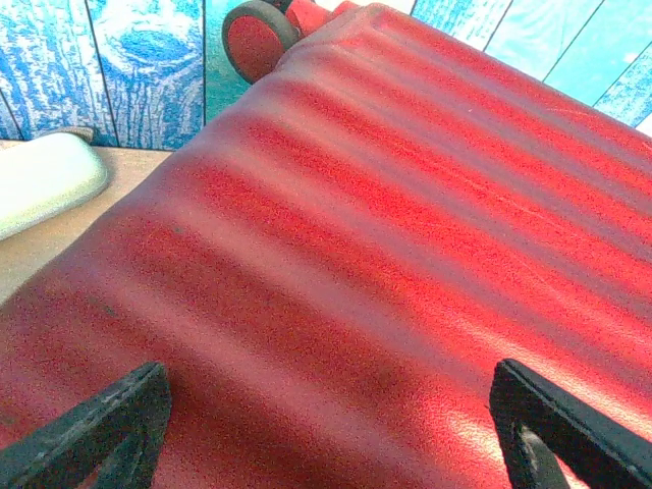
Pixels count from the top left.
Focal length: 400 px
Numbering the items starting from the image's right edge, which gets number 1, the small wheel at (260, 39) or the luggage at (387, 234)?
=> The luggage
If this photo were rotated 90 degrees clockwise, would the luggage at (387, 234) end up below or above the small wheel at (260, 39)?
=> Below
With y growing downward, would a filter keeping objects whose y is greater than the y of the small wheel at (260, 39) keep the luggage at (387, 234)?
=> Yes
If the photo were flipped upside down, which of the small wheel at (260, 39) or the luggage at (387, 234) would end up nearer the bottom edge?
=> The small wheel
